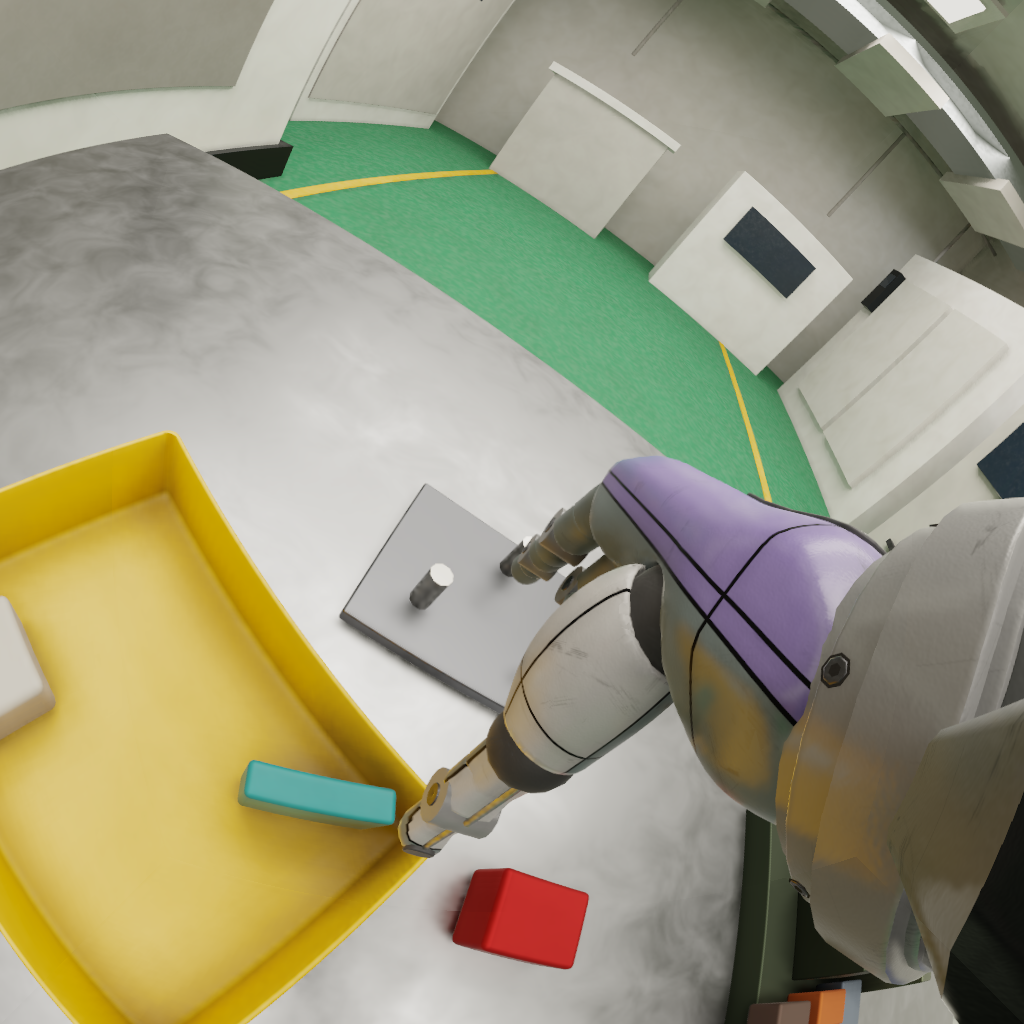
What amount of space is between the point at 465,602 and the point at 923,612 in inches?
12.91

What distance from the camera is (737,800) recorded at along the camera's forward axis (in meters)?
0.06

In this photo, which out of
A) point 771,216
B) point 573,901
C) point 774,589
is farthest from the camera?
point 771,216

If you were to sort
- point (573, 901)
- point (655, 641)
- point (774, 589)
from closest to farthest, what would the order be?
point (774, 589) → point (655, 641) → point (573, 901)

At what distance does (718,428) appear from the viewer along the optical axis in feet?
12.44

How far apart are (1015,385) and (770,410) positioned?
304.2 centimetres

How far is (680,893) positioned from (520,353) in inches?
24.77

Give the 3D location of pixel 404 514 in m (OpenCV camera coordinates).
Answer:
(-0.079, 0.002, 0.370)

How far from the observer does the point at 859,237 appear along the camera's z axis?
5.94 metres

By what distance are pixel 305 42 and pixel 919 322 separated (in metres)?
6.35

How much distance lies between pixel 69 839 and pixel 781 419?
264.59 inches

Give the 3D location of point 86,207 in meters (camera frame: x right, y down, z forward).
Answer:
(-0.487, -0.348, 0.363)

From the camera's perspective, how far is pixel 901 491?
380.1cm

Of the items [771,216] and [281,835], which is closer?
[281,835]

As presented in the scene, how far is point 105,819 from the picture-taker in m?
0.16

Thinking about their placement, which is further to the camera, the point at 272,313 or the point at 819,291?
the point at 819,291

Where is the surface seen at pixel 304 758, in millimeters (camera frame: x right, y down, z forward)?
(-112, 133, 237)

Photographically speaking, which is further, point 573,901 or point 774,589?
point 573,901

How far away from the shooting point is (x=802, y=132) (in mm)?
5264

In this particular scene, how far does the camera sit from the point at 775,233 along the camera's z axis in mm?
5105

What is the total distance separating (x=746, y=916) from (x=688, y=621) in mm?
431

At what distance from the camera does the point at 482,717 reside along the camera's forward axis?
1.041ft

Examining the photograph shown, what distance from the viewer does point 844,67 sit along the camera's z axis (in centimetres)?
343.0
